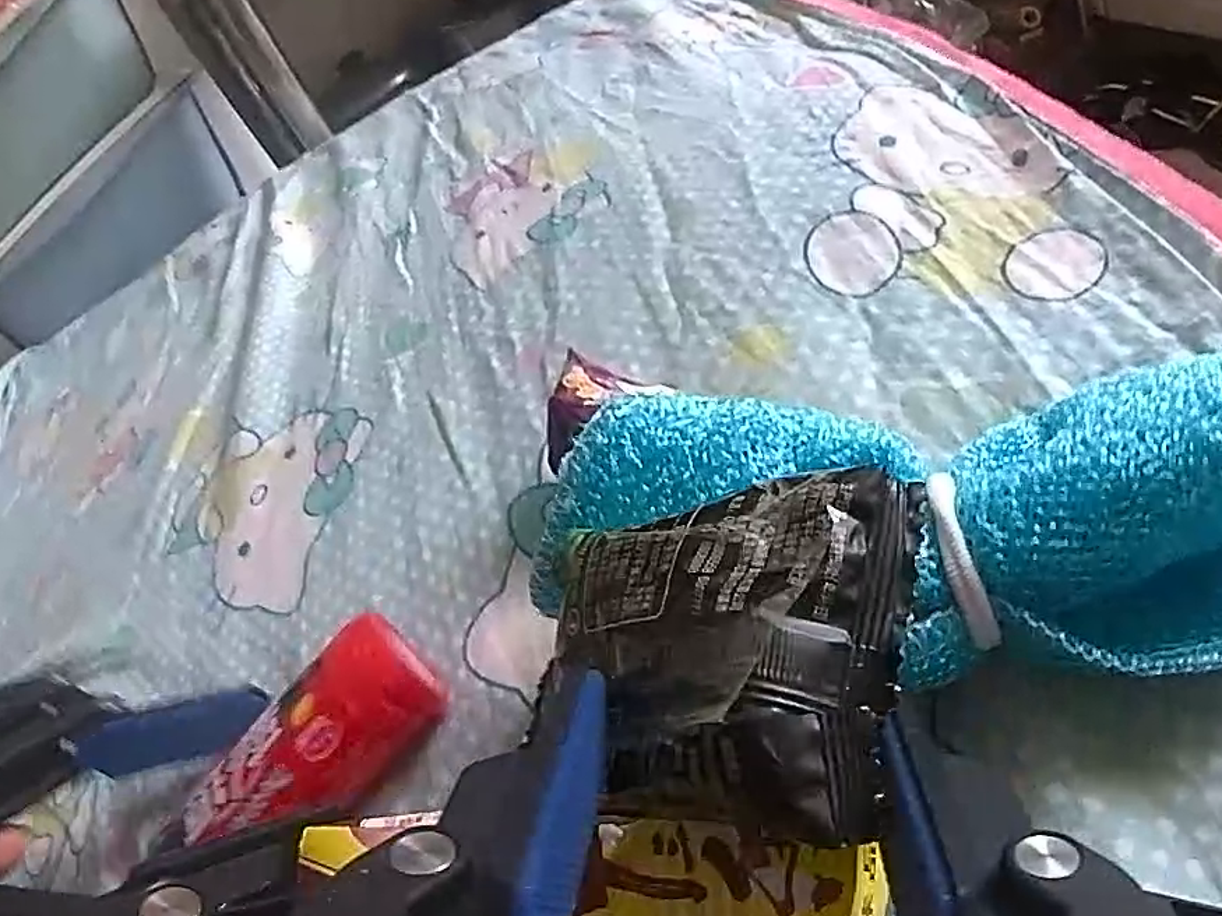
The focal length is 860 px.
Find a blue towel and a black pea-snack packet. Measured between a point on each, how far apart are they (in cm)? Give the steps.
Blue towel: at (1178, 517), depth ≈ 12.4 cm
Black pea-snack packet: at (743, 624), depth ≈ 11.1 cm
Difference across the image ≈ 7.1 cm
Depth difference = 12.4 - 11.1 = 1.3 cm
Distance = √(difference across the image² + depth difference²) = √(7.1² + 1.3²) = 7.2 cm
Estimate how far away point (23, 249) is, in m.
0.561
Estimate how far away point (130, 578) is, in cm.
29.0
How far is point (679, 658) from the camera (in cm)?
11.3
